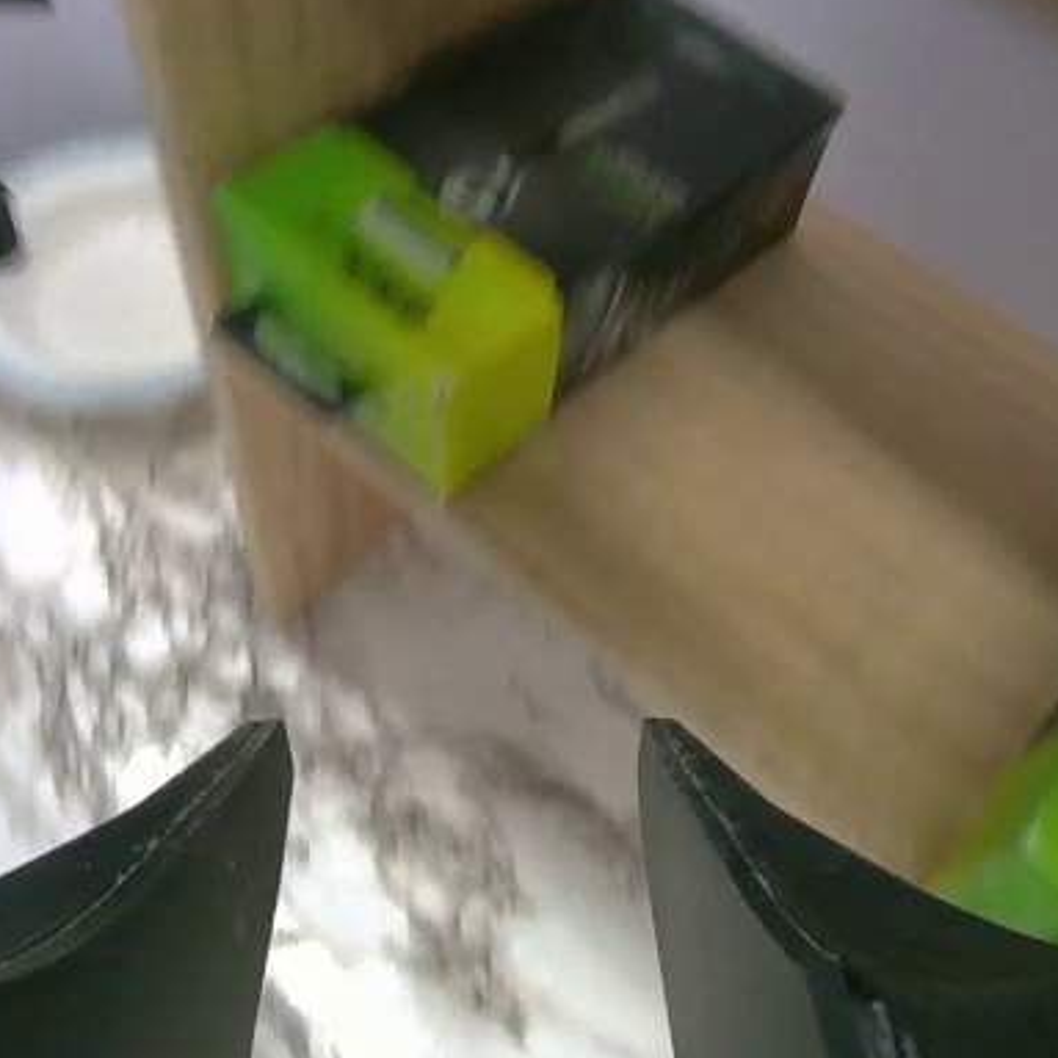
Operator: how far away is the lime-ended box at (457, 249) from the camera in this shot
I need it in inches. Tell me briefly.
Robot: The z-distance from the camera to the lime-ended box at (457, 249) is 11.9 in.
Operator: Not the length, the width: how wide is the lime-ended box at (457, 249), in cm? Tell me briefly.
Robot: The width of the lime-ended box at (457, 249) is 10.7 cm.
